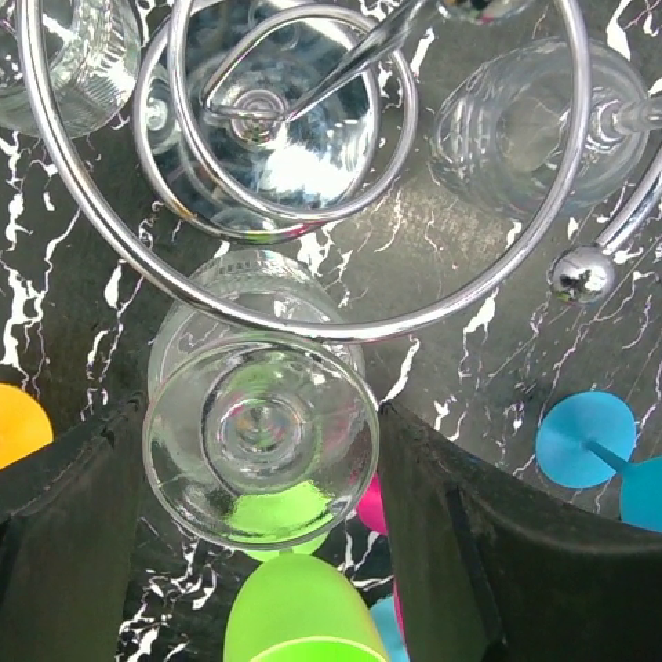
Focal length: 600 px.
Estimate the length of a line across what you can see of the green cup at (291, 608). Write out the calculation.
Actual size ~ 6.7 cm
Edge pixels: (232, 608), (366, 608)
Size in pixels = 366 - 232 = 134 px
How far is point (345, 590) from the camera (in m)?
0.30
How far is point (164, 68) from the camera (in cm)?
33.3
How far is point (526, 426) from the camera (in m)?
0.42
